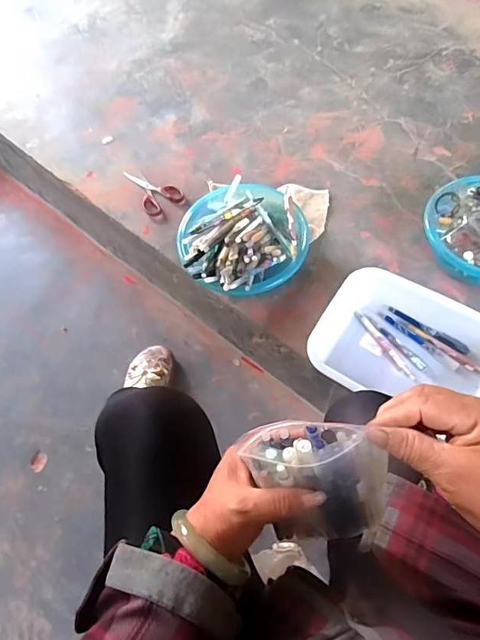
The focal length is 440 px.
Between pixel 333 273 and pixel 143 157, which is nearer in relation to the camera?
pixel 333 273

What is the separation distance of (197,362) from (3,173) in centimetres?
77.2

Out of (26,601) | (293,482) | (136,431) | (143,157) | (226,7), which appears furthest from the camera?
(226,7)

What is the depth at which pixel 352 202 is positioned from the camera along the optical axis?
0.902 m

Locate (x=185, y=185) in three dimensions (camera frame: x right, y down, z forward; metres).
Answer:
(-0.114, -0.280, 0.937)

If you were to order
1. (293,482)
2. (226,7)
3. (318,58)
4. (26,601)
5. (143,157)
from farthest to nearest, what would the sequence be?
(226,7) > (318,58) > (143,157) > (26,601) > (293,482)

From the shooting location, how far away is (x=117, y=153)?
1002 millimetres

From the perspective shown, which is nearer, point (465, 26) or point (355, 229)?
point (355, 229)

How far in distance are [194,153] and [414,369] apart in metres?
0.650

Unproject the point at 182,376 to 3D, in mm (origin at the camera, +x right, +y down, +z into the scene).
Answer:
(-119, 118, 914)

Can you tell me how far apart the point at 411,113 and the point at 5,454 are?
3.720ft

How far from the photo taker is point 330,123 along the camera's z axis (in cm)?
101.6

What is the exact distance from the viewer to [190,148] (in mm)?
1000

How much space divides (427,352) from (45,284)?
0.848 metres

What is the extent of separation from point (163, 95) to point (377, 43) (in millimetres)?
568

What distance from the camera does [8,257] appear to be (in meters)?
1.107

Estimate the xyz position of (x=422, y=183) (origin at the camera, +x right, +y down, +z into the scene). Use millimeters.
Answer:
(380, -282, 928)

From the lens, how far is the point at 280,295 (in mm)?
800

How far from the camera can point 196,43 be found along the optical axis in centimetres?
118.3

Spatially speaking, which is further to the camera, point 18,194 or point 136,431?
point 18,194

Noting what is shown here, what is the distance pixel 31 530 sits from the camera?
0.785 m

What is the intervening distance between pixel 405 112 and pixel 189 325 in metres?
0.701

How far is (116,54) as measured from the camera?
119.0cm
